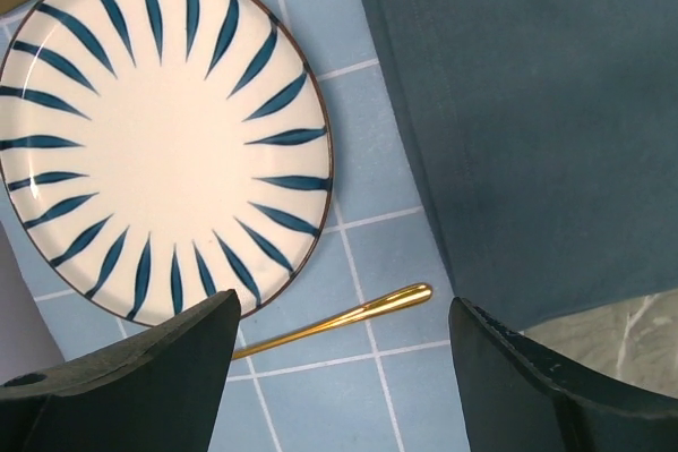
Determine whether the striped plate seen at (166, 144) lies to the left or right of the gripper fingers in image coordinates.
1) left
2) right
1
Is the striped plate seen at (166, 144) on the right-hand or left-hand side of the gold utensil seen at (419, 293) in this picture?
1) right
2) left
2
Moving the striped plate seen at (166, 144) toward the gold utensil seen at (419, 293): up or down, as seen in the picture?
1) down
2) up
1
